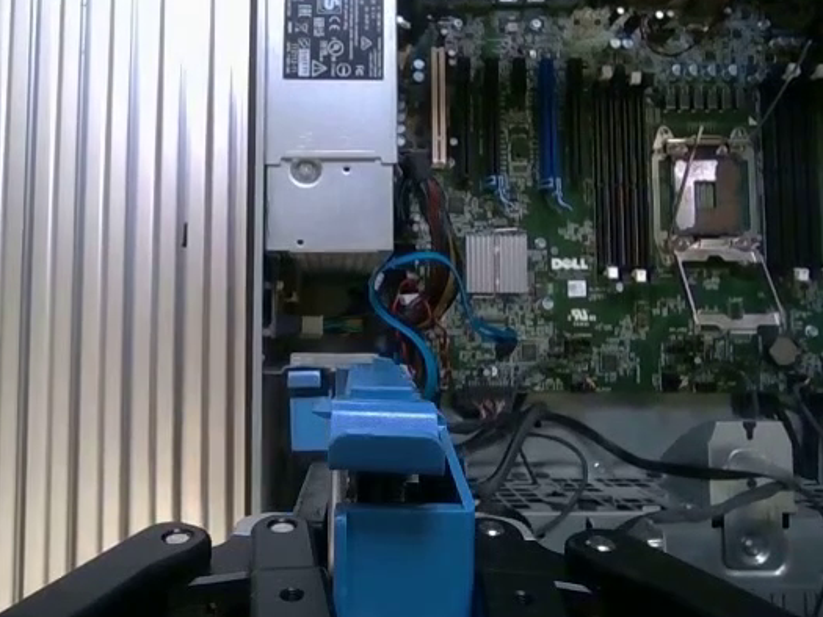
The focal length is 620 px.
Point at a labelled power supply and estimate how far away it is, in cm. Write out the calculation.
Location: (328, 86)
Opposite edges: (265, 83), (395, 83)
Span in pixels = 395 - 265 = 130 px
True span ≈ 6.5 cm
Distance = focal length * true span / span in pixels = 620 * 6.5 / 130 = 31.0 cm
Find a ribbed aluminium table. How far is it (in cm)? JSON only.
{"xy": [74, 259], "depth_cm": 46.4}
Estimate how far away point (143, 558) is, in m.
0.103
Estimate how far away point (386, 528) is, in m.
0.107
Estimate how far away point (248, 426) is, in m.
0.292
